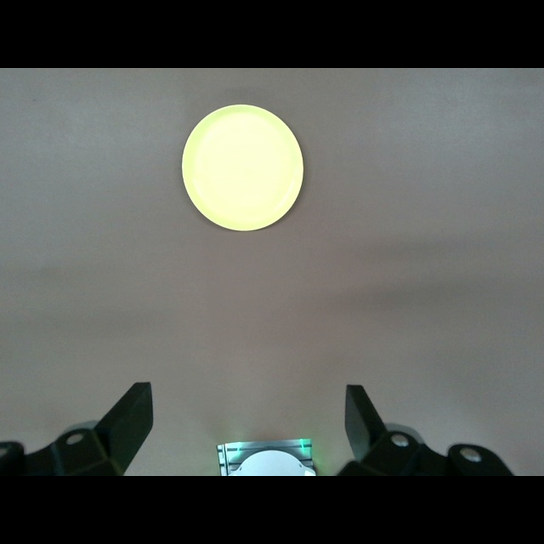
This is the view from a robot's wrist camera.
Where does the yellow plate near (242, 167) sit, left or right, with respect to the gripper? left
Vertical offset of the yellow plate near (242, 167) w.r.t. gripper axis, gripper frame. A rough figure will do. 183 mm up
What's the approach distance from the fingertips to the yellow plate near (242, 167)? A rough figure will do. about 374 mm
